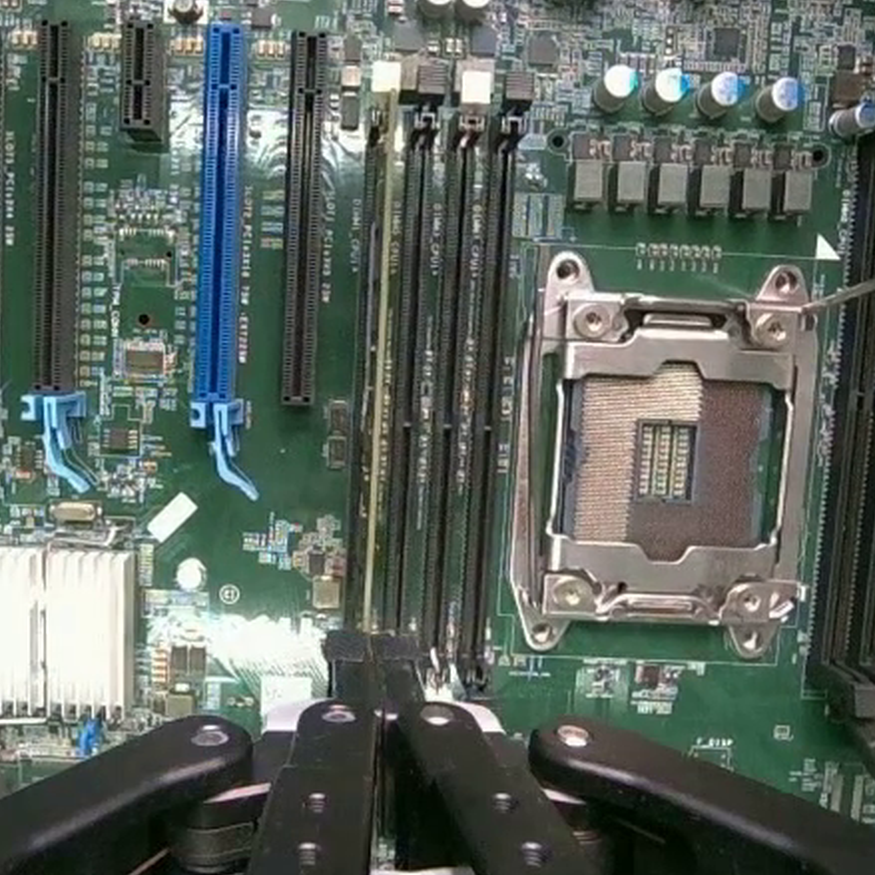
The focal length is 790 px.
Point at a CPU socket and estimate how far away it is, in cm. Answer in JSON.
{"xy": [664, 519], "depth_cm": 20.1}
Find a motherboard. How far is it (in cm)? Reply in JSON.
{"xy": [395, 409], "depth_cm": 19.9}
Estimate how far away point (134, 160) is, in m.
0.196
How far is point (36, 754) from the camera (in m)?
0.206
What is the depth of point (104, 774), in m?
0.091
